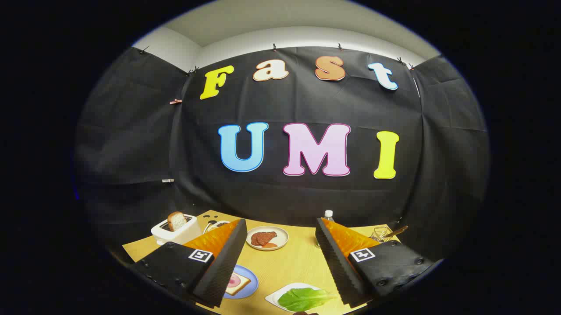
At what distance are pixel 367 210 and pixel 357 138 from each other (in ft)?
1.57

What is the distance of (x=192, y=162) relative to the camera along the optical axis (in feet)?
3.01

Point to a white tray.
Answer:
(275, 299)

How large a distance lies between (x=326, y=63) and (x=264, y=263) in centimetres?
129.6

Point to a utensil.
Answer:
(399, 230)

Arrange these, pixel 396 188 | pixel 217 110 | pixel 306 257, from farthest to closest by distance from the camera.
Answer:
pixel 217 110, pixel 396 188, pixel 306 257

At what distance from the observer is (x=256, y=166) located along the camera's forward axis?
0.81m

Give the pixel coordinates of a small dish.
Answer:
[214, 225]

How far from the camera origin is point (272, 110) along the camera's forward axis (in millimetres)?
780

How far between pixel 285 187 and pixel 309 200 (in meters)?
0.15

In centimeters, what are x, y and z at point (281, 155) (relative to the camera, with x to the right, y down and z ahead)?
(-1.6, -4.9, 77.8)

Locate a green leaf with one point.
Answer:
(302, 299)

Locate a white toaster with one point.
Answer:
(172, 236)

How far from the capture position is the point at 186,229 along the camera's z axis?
0.38 meters

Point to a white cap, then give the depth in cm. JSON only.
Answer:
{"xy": [328, 214], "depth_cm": 48.7}

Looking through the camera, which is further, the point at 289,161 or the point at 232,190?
the point at 232,190

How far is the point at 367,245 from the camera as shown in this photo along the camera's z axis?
0.08 metres

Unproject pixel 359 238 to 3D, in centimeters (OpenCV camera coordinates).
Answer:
(6.1, 7.0, 8.9)

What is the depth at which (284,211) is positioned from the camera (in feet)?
2.59

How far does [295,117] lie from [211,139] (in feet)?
1.90

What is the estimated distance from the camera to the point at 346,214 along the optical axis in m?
0.73

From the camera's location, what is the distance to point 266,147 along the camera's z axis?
79.3 cm

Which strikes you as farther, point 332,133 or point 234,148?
point 234,148
